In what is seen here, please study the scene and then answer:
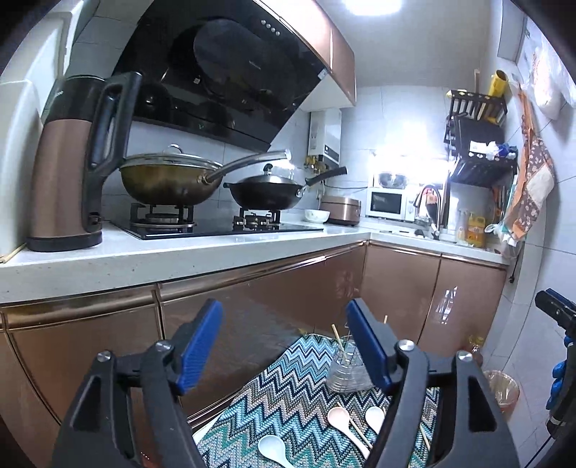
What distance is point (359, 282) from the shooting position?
1208 mm

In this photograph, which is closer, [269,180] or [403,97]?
[269,180]

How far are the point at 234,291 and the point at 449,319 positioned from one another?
121.8 cm

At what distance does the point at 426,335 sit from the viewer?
1030mm

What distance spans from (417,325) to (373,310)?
303mm

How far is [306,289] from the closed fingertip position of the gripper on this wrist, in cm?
54.6

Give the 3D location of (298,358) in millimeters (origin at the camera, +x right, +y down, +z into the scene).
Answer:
(41, 333, 576)

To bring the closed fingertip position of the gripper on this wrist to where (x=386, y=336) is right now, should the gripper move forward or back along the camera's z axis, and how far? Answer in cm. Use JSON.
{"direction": "back", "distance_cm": 4.4}

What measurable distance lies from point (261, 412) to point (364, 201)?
1.712 meters

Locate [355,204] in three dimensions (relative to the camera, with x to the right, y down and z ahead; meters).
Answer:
(0.532, -0.288, 1.602)

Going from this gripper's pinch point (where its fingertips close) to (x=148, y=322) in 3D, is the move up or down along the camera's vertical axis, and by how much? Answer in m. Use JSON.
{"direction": "down", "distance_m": 0.083}

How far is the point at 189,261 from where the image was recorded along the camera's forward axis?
1.025 feet

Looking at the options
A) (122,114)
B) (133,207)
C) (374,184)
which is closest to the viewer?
(122,114)

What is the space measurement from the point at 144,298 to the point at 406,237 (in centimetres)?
123.0

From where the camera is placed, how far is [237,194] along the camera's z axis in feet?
2.734

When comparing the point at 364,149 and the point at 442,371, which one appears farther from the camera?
the point at 364,149

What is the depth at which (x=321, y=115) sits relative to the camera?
57.65 inches

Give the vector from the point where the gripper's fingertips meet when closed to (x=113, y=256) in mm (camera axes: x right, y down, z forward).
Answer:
(-211, -18, 82)

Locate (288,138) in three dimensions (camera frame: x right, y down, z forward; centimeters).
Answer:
(2.6, -71.3, 139.3)

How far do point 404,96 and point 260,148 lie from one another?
1465mm

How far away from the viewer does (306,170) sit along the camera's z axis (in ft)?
5.309

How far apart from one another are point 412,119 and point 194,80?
1707 millimetres

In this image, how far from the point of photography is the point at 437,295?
99.7cm

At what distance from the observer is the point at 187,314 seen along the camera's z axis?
12.79 inches

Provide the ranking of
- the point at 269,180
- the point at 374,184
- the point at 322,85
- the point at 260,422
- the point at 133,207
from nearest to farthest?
the point at 260,422 < the point at 133,207 < the point at 269,180 < the point at 322,85 < the point at 374,184

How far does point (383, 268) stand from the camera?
118.7 centimetres

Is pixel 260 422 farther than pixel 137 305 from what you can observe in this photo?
Yes
